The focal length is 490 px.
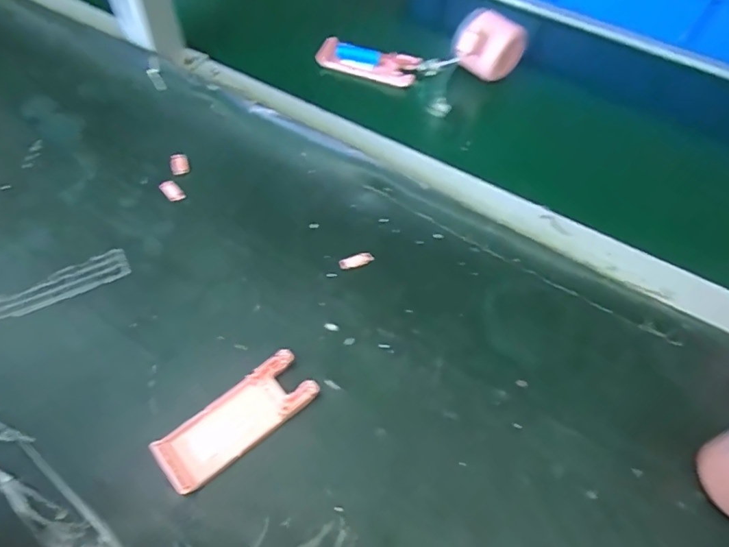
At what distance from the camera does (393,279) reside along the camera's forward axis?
1.307 feet

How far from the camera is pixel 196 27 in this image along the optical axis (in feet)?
2.330

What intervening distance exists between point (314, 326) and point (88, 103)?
345 mm

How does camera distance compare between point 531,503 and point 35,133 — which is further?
point 35,133

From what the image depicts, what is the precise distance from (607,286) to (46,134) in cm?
52.5

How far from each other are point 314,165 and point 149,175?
151mm

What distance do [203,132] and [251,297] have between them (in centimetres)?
18.6

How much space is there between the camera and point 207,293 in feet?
1.233

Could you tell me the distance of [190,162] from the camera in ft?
1.473

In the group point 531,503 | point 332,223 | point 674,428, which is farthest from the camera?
point 332,223

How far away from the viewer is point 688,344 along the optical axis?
391 millimetres

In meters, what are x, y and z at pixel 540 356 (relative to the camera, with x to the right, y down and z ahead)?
(0.133, 0.063, 0.374)

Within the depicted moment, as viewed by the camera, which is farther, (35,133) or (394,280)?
(35,133)

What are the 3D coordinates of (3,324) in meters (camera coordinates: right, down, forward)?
(-0.269, 0.038, 0.355)

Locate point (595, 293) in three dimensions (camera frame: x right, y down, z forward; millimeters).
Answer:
(185, 16, 399)

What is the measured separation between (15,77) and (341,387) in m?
0.466

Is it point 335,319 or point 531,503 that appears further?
point 335,319

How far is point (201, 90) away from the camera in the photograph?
485 millimetres

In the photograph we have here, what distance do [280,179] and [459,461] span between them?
0.902 ft

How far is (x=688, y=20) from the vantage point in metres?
0.561

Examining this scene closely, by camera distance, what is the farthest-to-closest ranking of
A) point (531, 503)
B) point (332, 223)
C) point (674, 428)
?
point (332, 223)
point (674, 428)
point (531, 503)

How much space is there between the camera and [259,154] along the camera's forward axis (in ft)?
1.463

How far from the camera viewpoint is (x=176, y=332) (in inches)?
14.22
